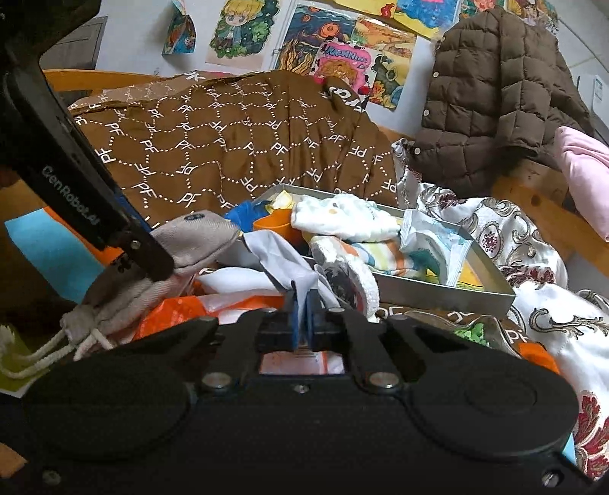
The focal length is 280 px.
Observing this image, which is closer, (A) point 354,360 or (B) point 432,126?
(A) point 354,360

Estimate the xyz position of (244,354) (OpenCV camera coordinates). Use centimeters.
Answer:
(-1.7, 2.8, 7.0)

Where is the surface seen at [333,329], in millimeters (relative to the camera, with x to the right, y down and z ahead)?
(8, 29, 99)

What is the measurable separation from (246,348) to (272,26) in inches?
48.69

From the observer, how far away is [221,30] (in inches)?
35.03

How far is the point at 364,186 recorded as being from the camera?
55.2 cm

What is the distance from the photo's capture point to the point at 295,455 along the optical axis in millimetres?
38

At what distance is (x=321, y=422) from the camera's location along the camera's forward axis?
0.046 metres

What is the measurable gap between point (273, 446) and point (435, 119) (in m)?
0.856

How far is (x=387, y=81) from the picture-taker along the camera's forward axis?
937 mm

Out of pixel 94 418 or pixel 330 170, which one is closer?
pixel 94 418

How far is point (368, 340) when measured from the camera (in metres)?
0.079

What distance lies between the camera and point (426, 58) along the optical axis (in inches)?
34.52

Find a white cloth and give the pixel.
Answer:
(282,259)

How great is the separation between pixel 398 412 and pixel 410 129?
1.141 meters

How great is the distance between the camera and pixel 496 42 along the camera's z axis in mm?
492

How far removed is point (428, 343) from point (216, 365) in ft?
0.196

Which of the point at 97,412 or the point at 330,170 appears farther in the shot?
the point at 330,170
